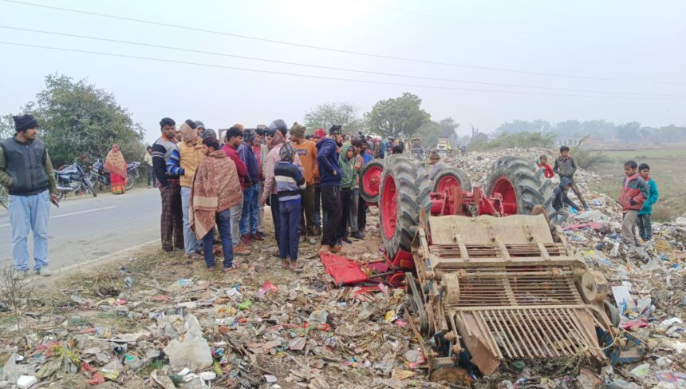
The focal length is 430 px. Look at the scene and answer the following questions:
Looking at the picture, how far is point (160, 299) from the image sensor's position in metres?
4.71

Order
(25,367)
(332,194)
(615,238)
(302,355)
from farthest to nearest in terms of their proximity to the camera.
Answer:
1. (615,238)
2. (332,194)
3. (302,355)
4. (25,367)

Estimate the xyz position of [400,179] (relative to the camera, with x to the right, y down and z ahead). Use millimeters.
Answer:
(705, -185, 5289)

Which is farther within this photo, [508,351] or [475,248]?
[475,248]

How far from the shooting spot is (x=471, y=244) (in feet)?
13.4

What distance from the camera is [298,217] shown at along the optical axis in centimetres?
588

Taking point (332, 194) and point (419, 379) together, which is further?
point (332, 194)

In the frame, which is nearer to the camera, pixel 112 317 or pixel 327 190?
pixel 112 317

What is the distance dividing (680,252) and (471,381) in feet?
20.6

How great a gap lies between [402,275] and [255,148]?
11.9 ft

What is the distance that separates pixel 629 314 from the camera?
4.74 m

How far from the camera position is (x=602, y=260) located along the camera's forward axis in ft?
21.0

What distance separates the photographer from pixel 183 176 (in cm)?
592

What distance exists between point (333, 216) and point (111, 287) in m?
3.06

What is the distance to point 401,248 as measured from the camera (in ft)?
17.1

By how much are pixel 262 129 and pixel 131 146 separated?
41.2ft

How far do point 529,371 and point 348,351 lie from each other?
1.52 metres

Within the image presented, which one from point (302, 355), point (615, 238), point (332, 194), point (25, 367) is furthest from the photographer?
point (615, 238)

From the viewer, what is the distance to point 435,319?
366 centimetres

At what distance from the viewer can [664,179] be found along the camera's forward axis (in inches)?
832

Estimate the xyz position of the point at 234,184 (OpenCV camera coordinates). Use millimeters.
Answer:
(-1462, -139, 5824)

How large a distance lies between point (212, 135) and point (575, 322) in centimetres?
451

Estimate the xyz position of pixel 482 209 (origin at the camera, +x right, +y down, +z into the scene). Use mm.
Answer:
(1662, 180, 5148)
